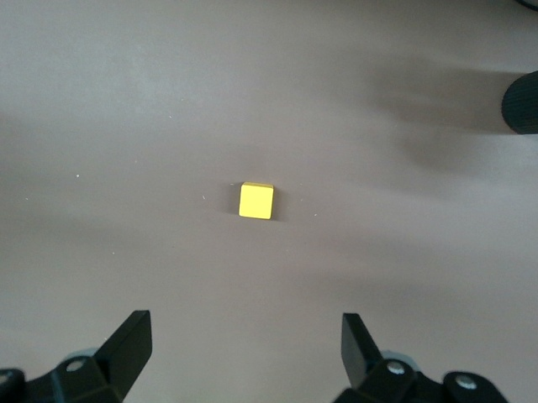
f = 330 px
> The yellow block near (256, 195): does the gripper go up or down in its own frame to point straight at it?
Up
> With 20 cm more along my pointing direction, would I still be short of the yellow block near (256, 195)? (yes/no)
Yes
